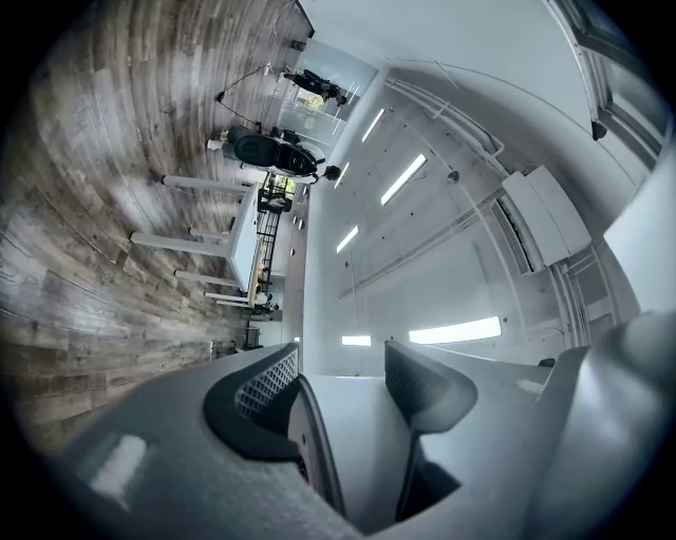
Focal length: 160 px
**Which is farther out, the spot at column 355, row 248 or the spot at column 476, row 327? Tell me briefly.**
It's the spot at column 355, row 248.

**Estimate the camera's range to the spot at column 303, row 130. Tell me briefly.**
The camera is 4.54 m from the spot at column 303, row 130.

**Depth to the spot at column 256, row 339, please. Tell me briefly.**
About 6.63 m.

**Could you estimate how far the spot at column 392, row 322 is from the camera? Tell me briefly.**
That's 2.97 m.

**Range to the spot at column 325, row 124? Tell me briefly.**
The spot at column 325, row 124 sits about 4.44 m away.

